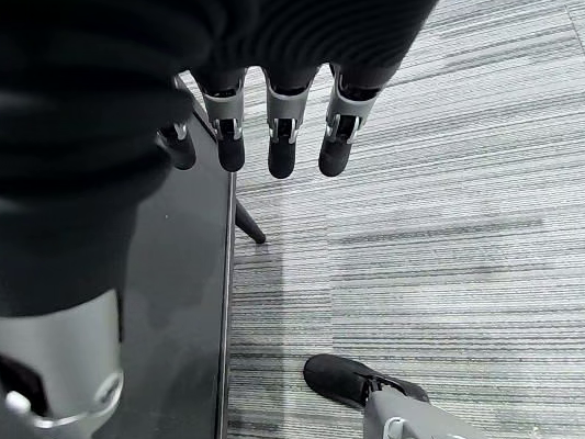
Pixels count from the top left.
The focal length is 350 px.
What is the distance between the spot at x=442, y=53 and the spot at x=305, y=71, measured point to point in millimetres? 701 millimetres
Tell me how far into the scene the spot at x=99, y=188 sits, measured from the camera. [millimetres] 61 millimetres
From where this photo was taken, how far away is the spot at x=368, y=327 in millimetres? 550 millimetres
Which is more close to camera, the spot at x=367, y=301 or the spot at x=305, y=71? the spot at x=305, y=71
